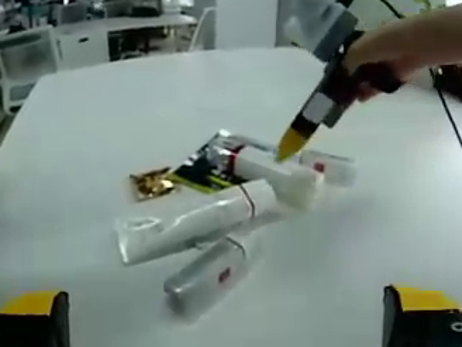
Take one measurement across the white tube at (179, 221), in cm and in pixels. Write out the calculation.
Real span: about 19.2 cm
Opposite edges: (118, 240), (274, 194)
Span in the image = sqrt((274 - 118)^2 + (240 - 194)^2) = 163 px
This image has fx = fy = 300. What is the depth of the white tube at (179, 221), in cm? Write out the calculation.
Distance = focal length * real span / span in the image = 300 * 19.2 / 163 = 35.3 cm
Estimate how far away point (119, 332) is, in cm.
22.2
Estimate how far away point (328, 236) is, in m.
0.33
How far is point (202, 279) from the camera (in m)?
0.25
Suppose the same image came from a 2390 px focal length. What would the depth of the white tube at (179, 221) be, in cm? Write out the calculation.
Distance = focal length * real span / span in the image = 2390 * 19.2 / 163 = 281.5 cm
